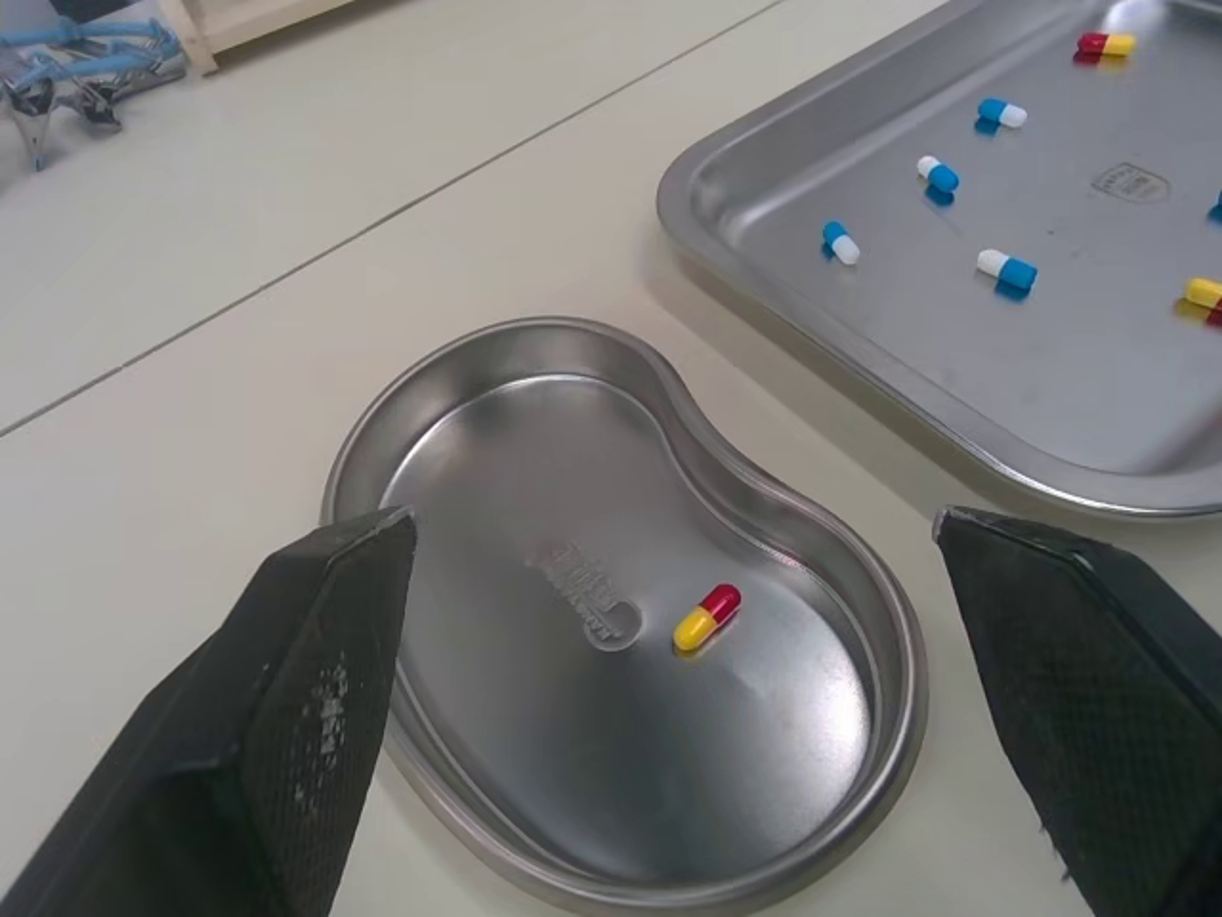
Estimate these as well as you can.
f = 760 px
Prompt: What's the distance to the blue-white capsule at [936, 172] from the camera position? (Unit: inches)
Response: 11 in

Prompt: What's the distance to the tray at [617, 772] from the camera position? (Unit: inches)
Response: 7 in

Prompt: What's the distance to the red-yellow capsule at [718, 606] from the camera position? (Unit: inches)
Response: 7 in

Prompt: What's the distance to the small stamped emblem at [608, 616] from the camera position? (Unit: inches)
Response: 8 in

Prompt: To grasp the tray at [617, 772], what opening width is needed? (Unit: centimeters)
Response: 11 cm

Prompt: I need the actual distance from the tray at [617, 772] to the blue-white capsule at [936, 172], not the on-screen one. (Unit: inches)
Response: 9 in

